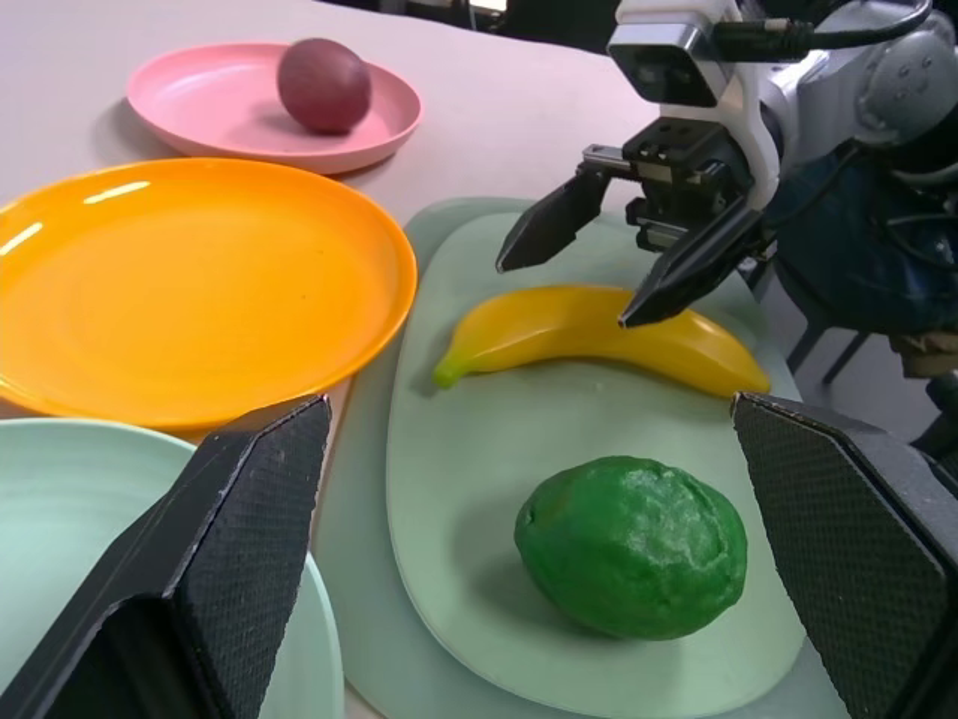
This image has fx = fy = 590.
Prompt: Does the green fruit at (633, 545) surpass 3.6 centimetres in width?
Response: Yes.

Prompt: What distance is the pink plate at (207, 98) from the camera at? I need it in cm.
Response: 42.3 centimetres.

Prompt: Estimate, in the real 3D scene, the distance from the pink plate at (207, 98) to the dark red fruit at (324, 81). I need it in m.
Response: They're about 0.100 metres apart.

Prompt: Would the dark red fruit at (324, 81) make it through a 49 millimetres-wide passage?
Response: No.

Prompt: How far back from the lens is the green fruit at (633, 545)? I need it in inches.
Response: Roughly 6.4 inches.

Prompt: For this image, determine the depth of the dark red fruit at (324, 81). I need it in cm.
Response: Around 38.9 centimetres.

